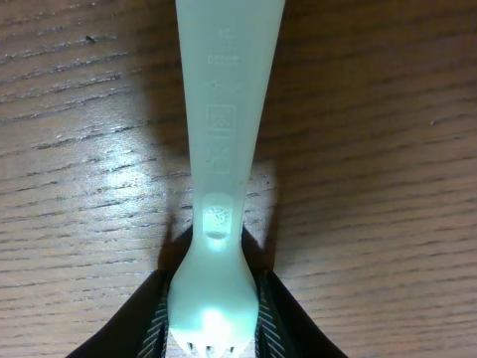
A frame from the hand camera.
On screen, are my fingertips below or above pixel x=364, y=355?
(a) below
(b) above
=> (b)
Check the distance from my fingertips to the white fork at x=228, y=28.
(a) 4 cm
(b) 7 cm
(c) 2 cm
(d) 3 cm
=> (b)
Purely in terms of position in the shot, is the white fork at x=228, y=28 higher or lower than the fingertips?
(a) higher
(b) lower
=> (a)
